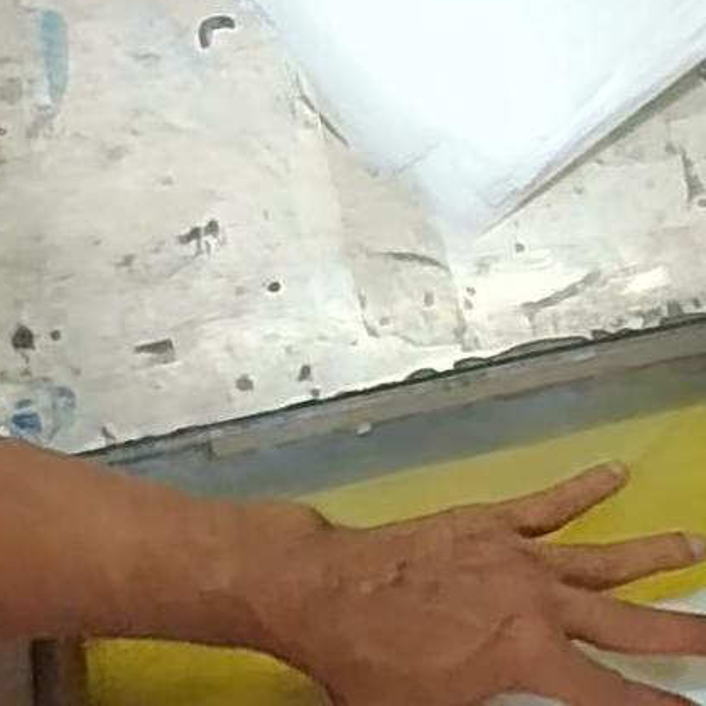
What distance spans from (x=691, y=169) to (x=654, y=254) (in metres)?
0.051

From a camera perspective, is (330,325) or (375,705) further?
(330,325)

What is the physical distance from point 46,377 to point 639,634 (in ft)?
0.933

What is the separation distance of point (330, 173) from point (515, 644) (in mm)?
253

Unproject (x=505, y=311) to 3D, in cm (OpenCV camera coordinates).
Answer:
(7.3, -2.0, 55.7)

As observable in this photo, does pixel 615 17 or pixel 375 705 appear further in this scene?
pixel 615 17

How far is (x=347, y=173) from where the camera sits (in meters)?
0.583

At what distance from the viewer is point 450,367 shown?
55.1 cm

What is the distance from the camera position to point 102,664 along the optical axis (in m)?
0.557

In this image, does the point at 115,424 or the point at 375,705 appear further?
the point at 115,424

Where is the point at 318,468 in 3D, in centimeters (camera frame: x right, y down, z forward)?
(-1.5, 5.3, 56.6)

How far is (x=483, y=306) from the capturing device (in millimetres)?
558

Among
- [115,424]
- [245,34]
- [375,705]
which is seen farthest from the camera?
[245,34]

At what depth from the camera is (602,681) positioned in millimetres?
465

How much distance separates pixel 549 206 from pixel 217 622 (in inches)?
10.27

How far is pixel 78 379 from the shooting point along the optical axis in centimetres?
55.5

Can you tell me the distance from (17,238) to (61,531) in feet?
0.705

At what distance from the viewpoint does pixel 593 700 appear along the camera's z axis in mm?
462

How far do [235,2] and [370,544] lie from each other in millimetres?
308

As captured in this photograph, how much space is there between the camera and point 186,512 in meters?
0.427

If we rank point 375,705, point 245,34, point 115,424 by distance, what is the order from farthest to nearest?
point 245,34 → point 115,424 → point 375,705

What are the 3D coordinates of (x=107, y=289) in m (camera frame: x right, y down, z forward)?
(-0.116, -0.031, 0.568)

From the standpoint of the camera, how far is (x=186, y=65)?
23.79 inches
